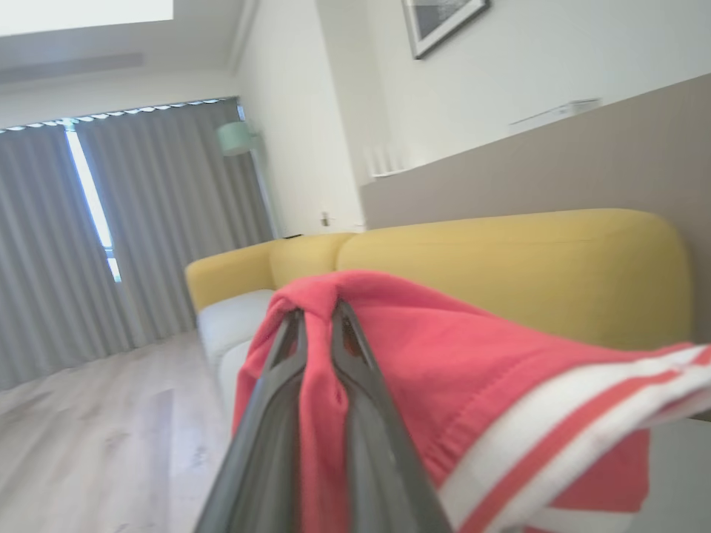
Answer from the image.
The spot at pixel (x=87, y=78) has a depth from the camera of 2.885 m.
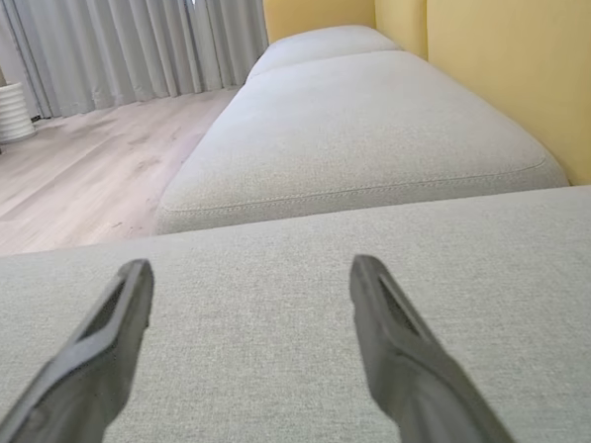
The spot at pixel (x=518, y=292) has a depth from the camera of 0.315 m.
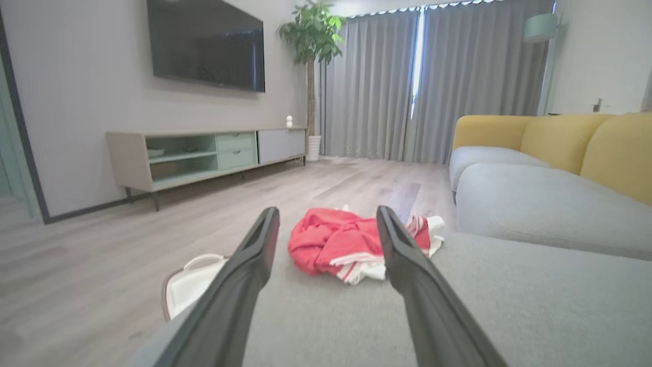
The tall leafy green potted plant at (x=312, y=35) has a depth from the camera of 2.996 m.
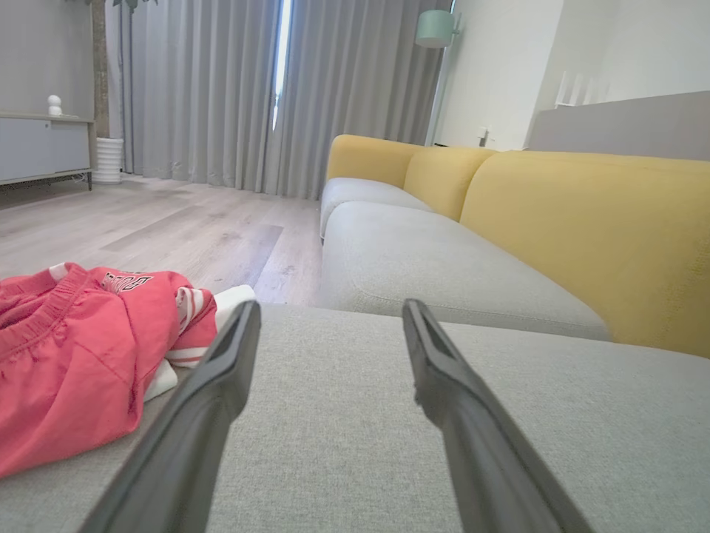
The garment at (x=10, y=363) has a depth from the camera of 0.202 m.
